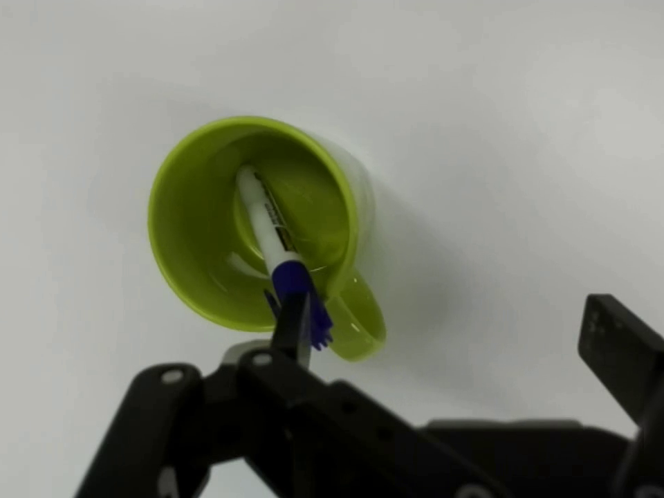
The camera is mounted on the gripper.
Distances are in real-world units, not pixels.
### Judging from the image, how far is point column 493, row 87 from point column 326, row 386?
Approx. 21.8 centimeters

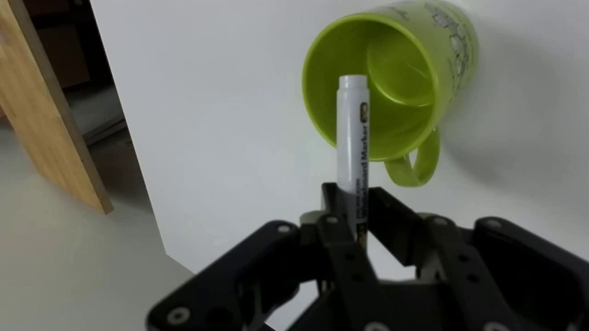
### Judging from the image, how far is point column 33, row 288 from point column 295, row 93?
Approx. 101.1 centimeters

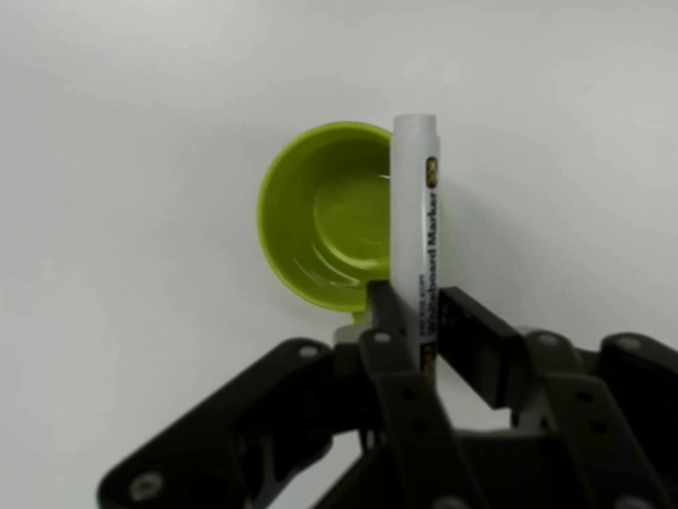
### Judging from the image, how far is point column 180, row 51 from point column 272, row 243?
Approx. 16.6 centimeters

